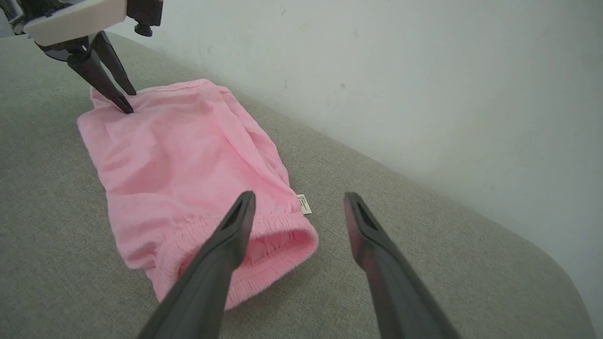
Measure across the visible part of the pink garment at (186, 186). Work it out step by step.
Real size ≈ 17.1 cm
Opposite edges: (110, 222), (274, 145)
Size in pixels = √((274 - 110)² + (222 - 145)²) = 181 px
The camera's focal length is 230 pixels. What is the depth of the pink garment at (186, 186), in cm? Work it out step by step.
Distance from the camera = focal length × real size / size in pixels = 230 × 17.1 / 181 = 21.7 cm
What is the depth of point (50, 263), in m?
0.160
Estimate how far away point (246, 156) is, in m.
0.243
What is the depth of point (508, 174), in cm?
37.0
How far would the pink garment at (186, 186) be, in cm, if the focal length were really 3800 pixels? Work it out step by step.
Distance from the camera = focal length × real size / size in pixels = 3800 × 17.1 / 181 = 359.0 cm
